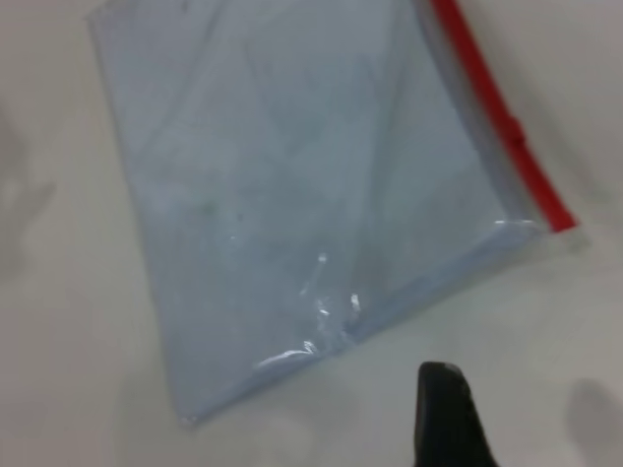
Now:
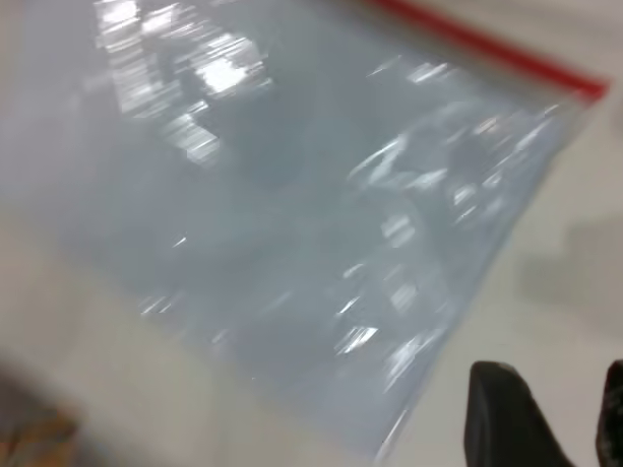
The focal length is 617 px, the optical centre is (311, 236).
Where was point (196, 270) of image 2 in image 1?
[237, 385]
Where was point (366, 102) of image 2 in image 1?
[424, 176]
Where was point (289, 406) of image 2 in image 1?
out of view
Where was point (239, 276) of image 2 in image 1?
[286, 387]
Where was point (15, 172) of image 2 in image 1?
[57, 296]
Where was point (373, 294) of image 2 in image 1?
hidden
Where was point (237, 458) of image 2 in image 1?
out of view
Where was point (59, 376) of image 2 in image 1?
out of view
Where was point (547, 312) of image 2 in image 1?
out of view
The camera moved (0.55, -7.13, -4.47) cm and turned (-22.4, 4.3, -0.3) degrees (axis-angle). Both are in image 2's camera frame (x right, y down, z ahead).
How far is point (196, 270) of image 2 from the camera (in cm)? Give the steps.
Same point in image 1: (237, 385)
Lens distortion: small
Corrected for the turn = (237, 385) rotated by (22.4, -4.3, 0.3) degrees = (190, 140)
Disparity in y = 140 − 270 = -130 px
Pixels from centre = 140 − 236 = -96 px
Depth = (focal length × move down − pixels from centre × move ahead) / disparity = (617 × (-7.13) − (-96) × (-4.47)) / (-130) = (-4399.21 − 429.12) / (-130) = -4828.33 / (-130) = 37.1 cm
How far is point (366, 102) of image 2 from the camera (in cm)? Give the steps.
Same point in image 1: (424, 176)
Lens distortion: small
Corrected for the turn = (424, 176) rotated by (22.4, -4.3, 0.3) degrees = (388, -89)
Disparity in y = -89 − 102 = -191 px
Pixels from centre = -89 − 236 = -325 px
Depth = (focal length × move down − pixels from centre × move ahead) / disparity = (617 × (-7.13) − (-325) × (-4.47)) / (-191) = (-4399.21 − 1452.75) / (-191) = -5851.96 / (-191) = 30.6 cm
